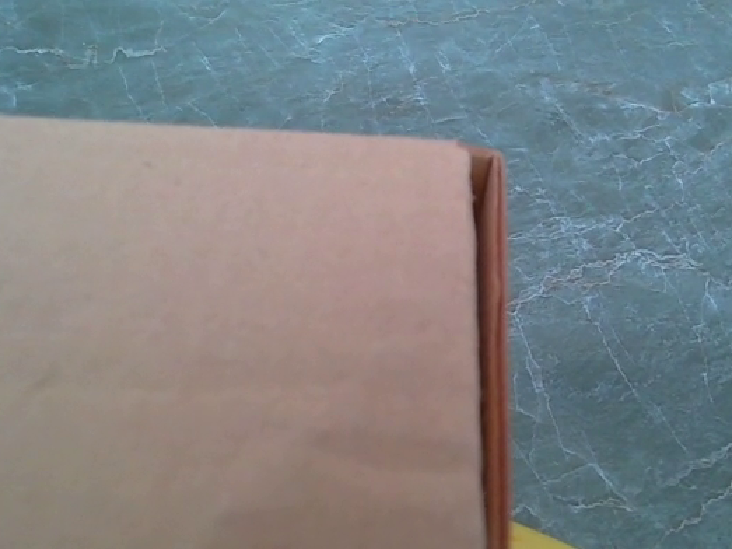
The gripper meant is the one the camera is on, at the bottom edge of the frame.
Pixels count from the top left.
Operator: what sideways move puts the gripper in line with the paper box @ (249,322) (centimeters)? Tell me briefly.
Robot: 2.0 cm left or so.
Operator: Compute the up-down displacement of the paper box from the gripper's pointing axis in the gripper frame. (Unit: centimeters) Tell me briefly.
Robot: Should be 4.9 cm up.
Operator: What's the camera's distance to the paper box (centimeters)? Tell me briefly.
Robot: Maybe 5.5 cm.
